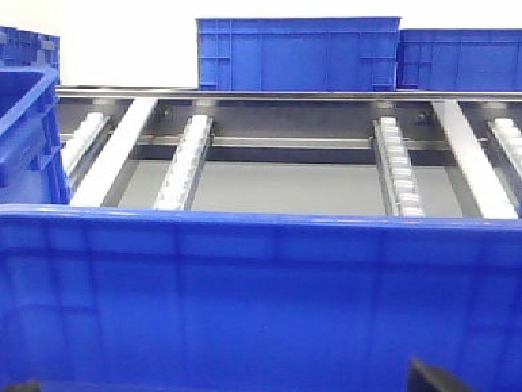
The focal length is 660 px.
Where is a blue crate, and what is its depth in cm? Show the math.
Position in the image: (245, 53)
Opposite edges: (199, 54), (395, 54)
Size in pixels = 395 - 199 = 196 px
Physical size ~ 39.1 cm
Depth = focal length * physical size / size in pixels = 660 * 39.1 / 196 = 131.7 cm
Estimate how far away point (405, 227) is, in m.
0.42
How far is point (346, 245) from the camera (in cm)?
43.5
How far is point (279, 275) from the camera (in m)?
0.46
